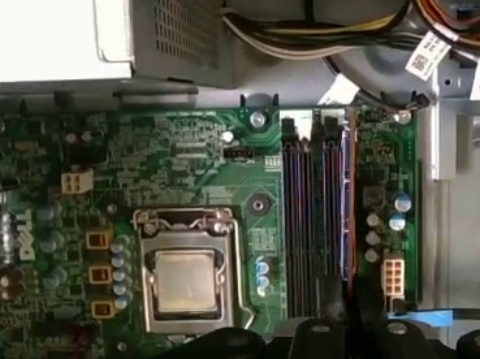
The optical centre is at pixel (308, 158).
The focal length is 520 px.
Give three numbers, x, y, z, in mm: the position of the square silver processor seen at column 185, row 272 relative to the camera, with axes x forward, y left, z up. [262, 63, -58]
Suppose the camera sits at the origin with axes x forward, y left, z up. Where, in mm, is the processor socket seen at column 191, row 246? [261, 60, -45]
